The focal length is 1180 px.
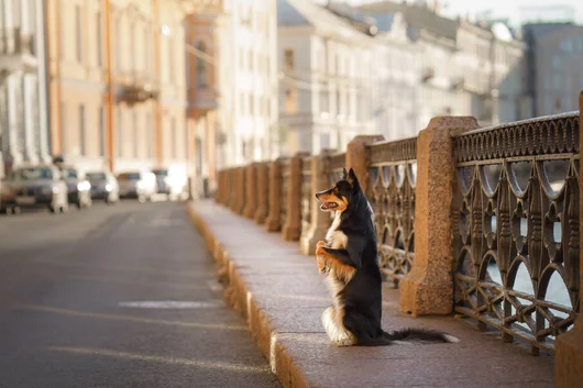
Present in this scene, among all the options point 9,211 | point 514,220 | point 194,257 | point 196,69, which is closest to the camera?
point 514,220

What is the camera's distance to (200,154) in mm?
74608

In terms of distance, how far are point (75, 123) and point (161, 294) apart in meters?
44.1

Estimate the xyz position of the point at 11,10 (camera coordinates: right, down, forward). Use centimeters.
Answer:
(-1139, -747, 4809)

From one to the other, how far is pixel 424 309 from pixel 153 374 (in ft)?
6.23

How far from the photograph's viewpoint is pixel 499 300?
693cm

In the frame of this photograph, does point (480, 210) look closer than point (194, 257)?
Yes

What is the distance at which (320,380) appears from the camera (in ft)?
17.9

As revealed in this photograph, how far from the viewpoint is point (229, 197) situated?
34.9m

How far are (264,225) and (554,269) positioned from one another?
16152 mm

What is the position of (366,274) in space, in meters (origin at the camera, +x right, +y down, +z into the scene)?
(0.41, 0.44, 6.46)

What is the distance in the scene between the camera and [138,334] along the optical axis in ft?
29.2

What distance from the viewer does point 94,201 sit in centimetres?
5035

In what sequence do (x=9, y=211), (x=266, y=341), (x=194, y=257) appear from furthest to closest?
1. (x=9, y=211)
2. (x=194, y=257)
3. (x=266, y=341)

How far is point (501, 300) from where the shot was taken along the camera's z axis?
7.07 m

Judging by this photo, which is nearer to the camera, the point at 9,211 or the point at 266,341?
the point at 266,341

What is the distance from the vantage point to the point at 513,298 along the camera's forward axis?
6562mm

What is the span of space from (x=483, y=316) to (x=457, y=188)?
1117 mm

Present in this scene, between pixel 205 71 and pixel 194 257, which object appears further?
pixel 205 71

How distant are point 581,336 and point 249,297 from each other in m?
4.74

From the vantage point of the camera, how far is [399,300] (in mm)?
8440

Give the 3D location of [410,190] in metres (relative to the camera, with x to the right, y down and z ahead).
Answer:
(0.93, -0.03, 9.17)

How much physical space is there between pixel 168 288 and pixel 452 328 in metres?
5.73
